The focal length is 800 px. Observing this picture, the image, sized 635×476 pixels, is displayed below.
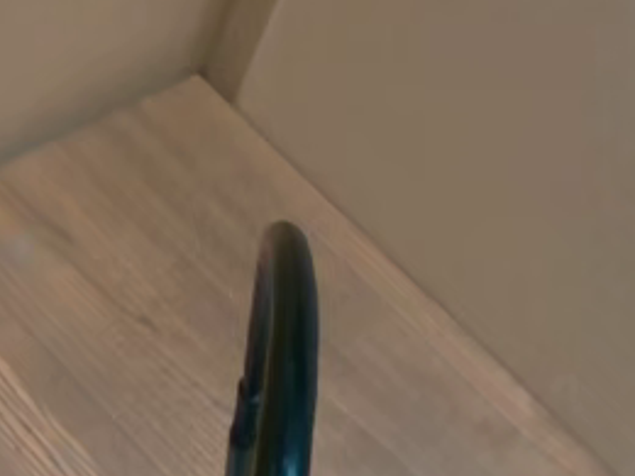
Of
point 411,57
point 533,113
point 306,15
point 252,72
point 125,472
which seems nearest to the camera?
point 125,472

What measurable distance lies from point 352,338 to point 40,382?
28.9 cm

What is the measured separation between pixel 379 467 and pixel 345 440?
0.123ft

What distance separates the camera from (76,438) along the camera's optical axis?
23.37 inches

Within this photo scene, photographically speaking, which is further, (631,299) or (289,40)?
(289,40)

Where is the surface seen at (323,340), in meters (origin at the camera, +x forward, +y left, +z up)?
(0.736, -0.005, -0.096)

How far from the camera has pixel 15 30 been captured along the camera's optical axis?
0.64 metres

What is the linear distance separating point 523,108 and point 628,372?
252mm

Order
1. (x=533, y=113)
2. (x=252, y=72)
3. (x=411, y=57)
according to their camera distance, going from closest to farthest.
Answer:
(x=533, y=113) → (x=411, y=57) → (x=252, y=72)

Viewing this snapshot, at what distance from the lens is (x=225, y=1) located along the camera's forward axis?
85.8 cm

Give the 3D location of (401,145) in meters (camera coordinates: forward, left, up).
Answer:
(0.765, -0.078, 0.086)

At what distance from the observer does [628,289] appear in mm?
679

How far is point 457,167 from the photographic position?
2.417 feet

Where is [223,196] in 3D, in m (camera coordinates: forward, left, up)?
(0.799, 0.095, 0.041)

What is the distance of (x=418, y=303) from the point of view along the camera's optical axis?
805 millimetres

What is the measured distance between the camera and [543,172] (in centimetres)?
68.4

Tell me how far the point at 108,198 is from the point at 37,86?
11.8cm

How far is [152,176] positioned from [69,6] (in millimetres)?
178

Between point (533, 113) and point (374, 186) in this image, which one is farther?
point (374, 186)

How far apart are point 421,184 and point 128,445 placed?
0.36 meters

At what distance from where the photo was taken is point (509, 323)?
2.542 feet

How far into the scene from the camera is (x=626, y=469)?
0.76 meters

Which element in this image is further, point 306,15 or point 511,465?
point 306,15
